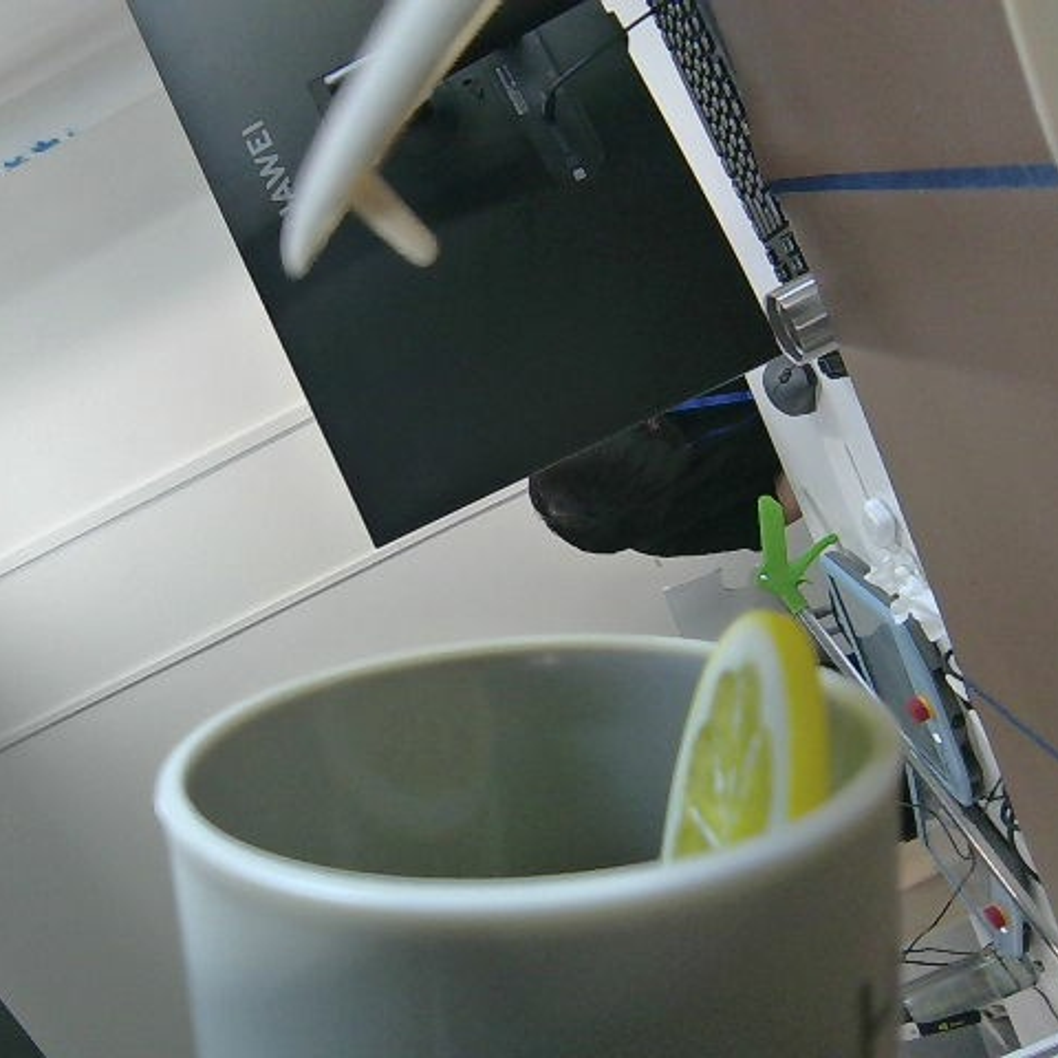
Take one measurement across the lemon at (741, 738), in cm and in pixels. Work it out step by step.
Actual size ≈ 1.9 cm
Opposite edges: (684, 730), (832, 753)
Size in pixels = √((832 − 684)² + (753 − 730)²) = 150 px
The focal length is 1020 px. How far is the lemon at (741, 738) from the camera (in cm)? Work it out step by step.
Distance = focal length × actual size ÷ size in pixels = 1020 × 1.9 ÷ 150 = 12.9 cm
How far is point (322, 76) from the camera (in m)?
0.73
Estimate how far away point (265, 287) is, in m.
0.74
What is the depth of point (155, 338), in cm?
253.0
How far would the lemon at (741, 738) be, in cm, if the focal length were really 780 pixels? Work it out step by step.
Distance = focal length × actual size ÷ size in pixels = 780 × 1.9 ÷ 150 = 9.9 cm
